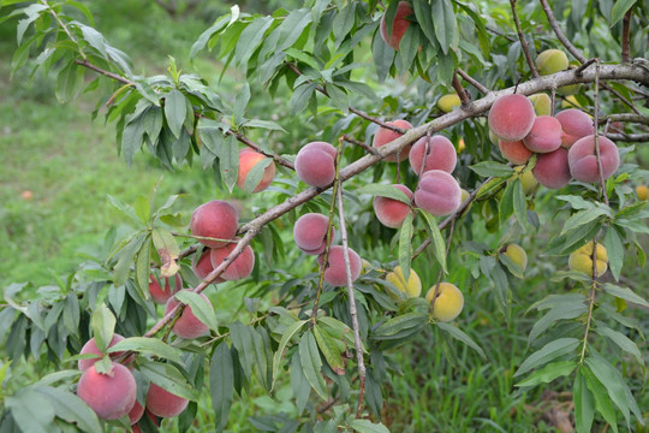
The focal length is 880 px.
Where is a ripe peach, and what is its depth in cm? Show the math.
Location: (108, 391)
Opposite edges: (78, 383), (135, 398)
Size in pixels = sqrt((135 - 78)^2 + (398 - 383)^2) = 59 px
Actual size ≈ 6.5 cm
Depth = focal length * actual size / size in pixels = 880 * 6.5 / 59 = 96.9 cm
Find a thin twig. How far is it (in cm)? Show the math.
Location: (352, 302)
Opposite edges: (338, 182), (359, 415)
Size in pixels = sqrt((359 - 338)^2 + (415 - 182)^2) = 234 px
Actual size ≈ 27.2 cm
Depth = focal length * actual size / size in pixels = 880 * 27.2 / 234 = 102.3 cm
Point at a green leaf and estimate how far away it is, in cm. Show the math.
Location: (148, 348)
Opposite edges: (111, 347), (182, 353)
Size in pixels = sqrt((182 - 111)^2 + (353 - 347)^2) = 71 px
Actual size ≈ 8.2 cm
Depth = focal length * actual size / size in pixels = 880 * 8.2 / 71 = 101.6 cm
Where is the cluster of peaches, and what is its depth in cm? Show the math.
Location: (552, 142)
Opposite edges: (489, 114), (615, 170)
Size in pixels = sqrt((615 - 489)^2 + (170 - 114)^2) = 138 px
Actual size ≈ 19.8 cm
Depth = focal length * actual size / size in pixels = 880 * 19.8 / 138 = 126.3 cm
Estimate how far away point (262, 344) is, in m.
1.171
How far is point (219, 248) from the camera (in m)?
1.259
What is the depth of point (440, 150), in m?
1.254
